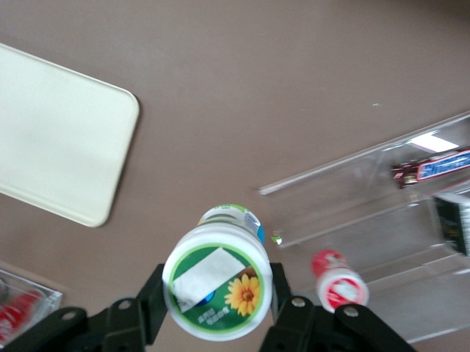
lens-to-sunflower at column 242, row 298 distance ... 0.14 m.
